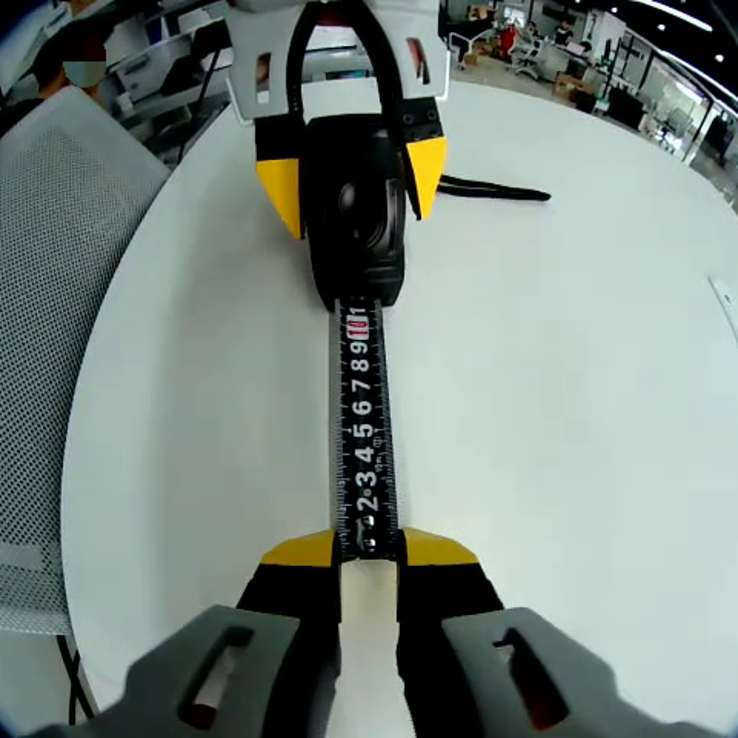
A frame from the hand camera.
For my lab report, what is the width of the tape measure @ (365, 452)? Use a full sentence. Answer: A grasp on the tape measure @ (365, 452) requires a jaw opening of about 2.1 cm.
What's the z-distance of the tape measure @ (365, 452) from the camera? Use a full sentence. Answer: From where the picture was taken, the tape measure @ (365, 452) is about 12.6 cm away.
